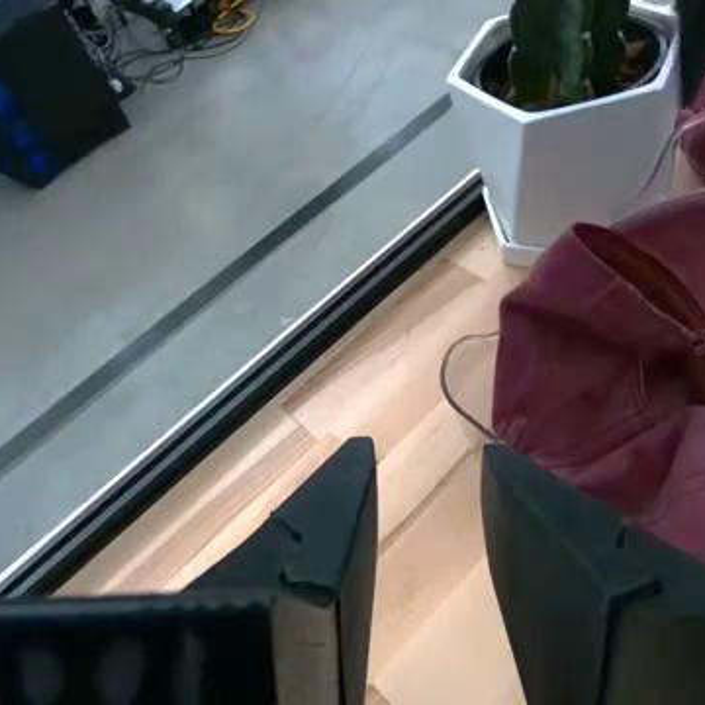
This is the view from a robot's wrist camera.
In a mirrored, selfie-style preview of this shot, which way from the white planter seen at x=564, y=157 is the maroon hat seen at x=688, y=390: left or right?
left

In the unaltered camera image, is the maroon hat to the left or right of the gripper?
right

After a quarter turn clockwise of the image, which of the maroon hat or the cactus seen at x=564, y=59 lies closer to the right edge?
the cactus

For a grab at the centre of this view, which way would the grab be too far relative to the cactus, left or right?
left

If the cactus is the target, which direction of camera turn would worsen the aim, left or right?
left

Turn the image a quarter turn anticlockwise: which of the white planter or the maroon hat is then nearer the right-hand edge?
the maroon hat

